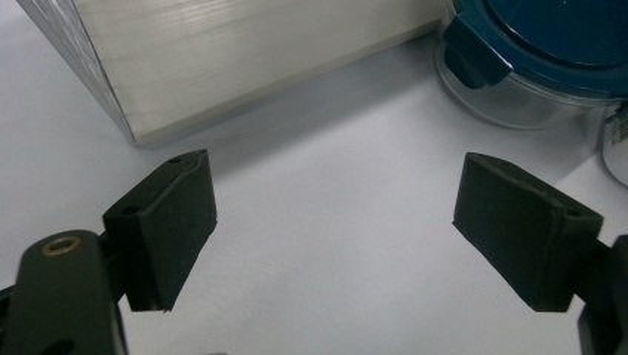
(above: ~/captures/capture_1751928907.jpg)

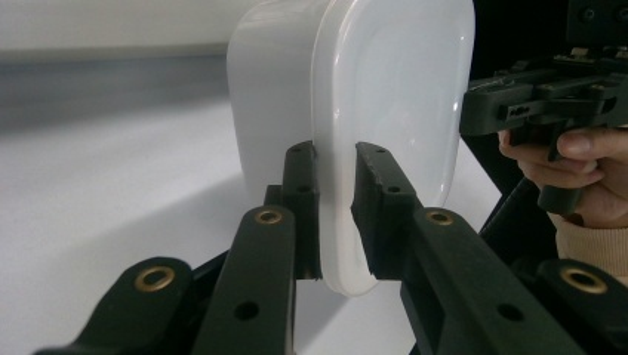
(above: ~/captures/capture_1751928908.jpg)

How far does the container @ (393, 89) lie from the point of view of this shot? 15.2 centimeters.
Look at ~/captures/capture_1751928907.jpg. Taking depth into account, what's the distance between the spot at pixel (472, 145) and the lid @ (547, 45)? 7.8 centimeters.
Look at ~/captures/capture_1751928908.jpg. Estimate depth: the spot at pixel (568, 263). 6.3 centimeters.
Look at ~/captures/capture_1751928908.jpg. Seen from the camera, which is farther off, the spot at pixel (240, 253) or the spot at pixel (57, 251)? The spot at pixel (57, 251).
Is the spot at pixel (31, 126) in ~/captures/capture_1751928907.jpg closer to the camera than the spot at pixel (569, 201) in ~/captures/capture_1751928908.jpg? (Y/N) Y.
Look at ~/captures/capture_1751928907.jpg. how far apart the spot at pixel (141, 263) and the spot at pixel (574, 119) 33.0 centimeters.
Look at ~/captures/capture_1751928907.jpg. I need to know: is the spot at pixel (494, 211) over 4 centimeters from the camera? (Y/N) Y.
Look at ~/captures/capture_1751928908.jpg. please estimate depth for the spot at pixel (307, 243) 8.3 centimeters.
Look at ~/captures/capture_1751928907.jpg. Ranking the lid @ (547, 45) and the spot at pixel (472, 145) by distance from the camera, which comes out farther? The spot at pixel (472, 145).
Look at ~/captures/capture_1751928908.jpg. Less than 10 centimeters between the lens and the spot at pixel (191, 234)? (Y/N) N.
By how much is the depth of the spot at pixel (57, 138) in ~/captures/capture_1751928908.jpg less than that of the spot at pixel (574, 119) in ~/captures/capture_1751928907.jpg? 8.9 centimeters.
